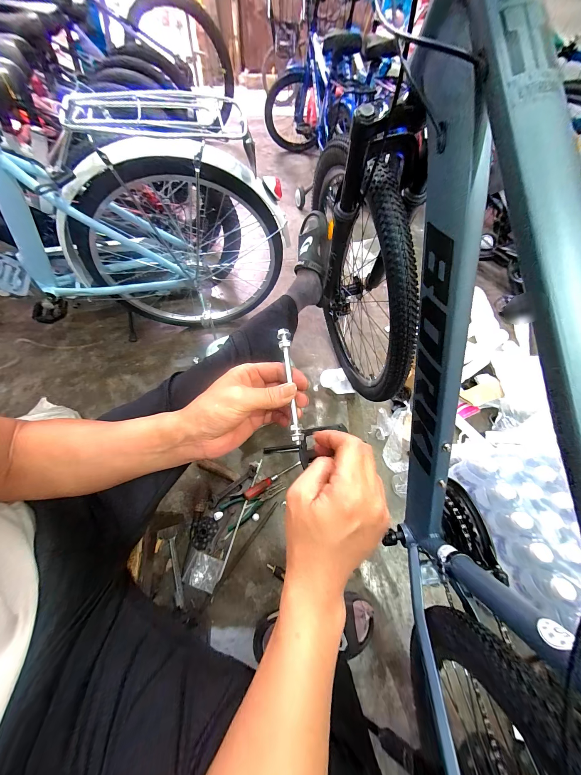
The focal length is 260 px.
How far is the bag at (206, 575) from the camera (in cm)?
65.7
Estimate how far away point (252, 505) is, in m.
0.73
